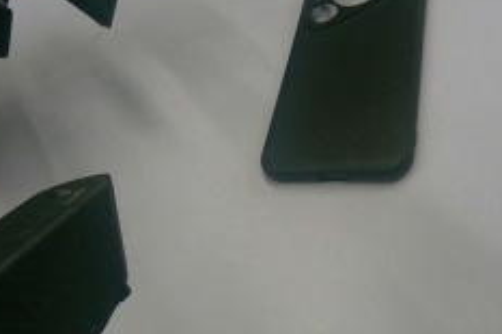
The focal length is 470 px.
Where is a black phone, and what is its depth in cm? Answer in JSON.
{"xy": [341, 134], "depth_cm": 23.4}
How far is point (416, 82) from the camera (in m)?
0.241
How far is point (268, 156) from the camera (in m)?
0.240
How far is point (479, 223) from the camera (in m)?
0.200
